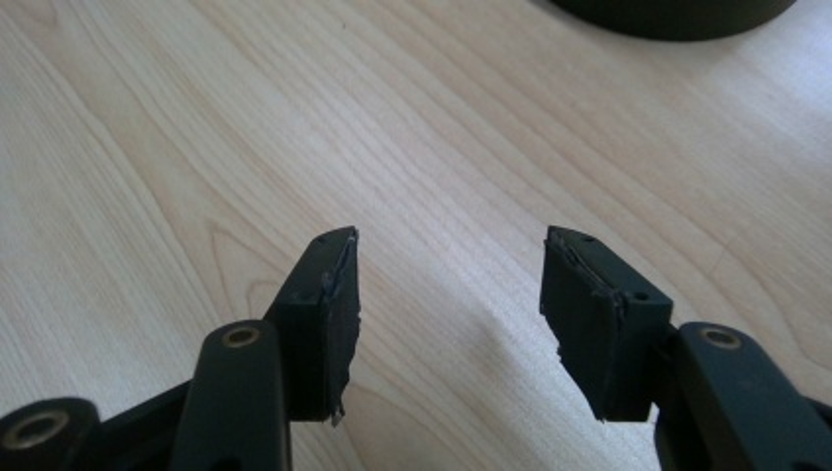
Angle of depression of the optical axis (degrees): 70
